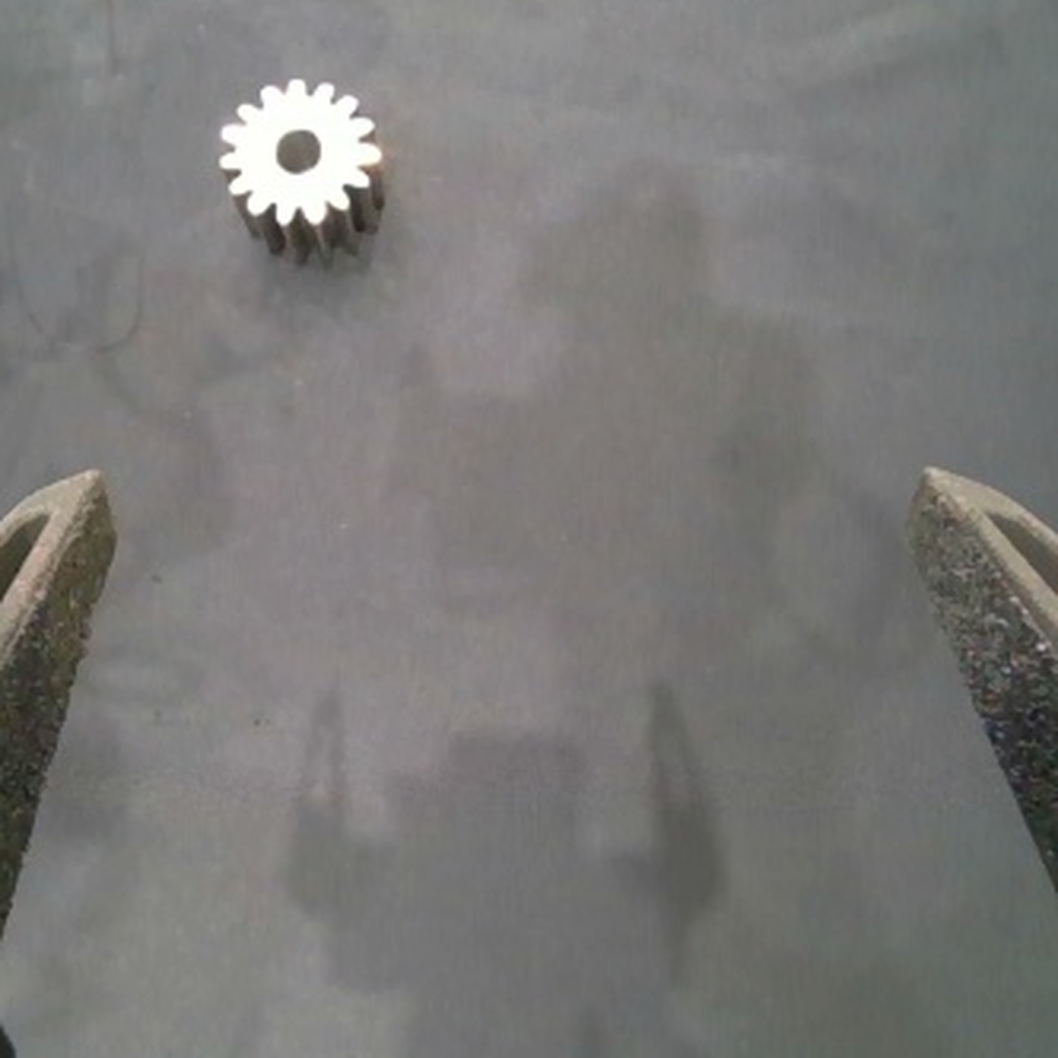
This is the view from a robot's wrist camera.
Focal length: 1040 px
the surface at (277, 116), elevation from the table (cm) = 3
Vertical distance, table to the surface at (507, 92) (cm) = 0
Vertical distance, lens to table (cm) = 33
